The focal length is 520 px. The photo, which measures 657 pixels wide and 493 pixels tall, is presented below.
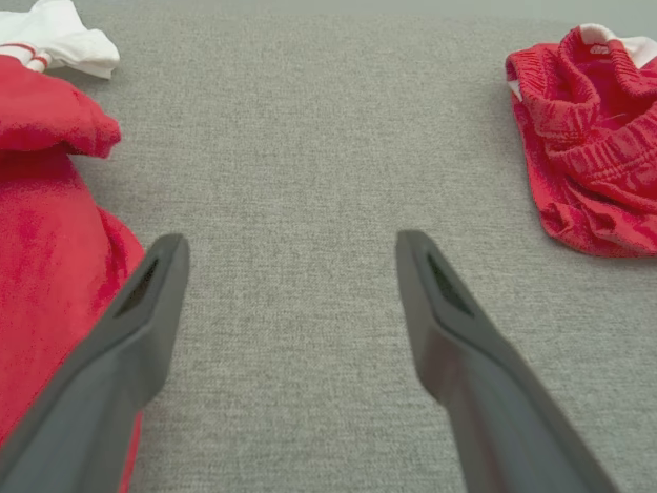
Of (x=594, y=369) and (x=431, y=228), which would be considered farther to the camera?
(x=431, y=228)

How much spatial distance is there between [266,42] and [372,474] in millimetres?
256

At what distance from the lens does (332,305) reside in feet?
0.637

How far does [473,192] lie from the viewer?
24.6 centimetres

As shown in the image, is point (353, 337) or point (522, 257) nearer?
point (353, 337)

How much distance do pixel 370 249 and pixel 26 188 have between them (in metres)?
0.131

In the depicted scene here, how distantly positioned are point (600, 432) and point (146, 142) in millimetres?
210

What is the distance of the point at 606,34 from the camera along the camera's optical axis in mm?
268

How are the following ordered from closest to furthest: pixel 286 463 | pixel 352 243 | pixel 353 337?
pixel 286 463, pixel 353 337, pixel 352 243

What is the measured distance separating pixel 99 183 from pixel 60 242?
0.052 m

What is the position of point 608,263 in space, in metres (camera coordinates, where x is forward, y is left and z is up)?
(0.232, -0.117, -0.007)

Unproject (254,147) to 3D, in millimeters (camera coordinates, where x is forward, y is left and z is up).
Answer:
(242, 35, 47)

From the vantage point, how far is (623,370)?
7.89 inches

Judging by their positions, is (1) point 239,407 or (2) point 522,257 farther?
(2) point 522,257

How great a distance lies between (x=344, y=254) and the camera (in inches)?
8.23

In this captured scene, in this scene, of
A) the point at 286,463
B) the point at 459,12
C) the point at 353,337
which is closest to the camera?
the point at 286,463

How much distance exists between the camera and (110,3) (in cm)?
33.3

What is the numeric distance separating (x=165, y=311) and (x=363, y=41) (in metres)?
0.292

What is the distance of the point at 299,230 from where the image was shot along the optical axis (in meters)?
0.213

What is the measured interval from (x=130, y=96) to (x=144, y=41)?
66mm

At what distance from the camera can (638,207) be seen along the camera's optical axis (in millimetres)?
227

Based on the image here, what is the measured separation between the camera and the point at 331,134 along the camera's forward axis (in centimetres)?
25.8

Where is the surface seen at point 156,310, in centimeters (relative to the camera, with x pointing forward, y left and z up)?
(8.7, 3.0, -1.1)
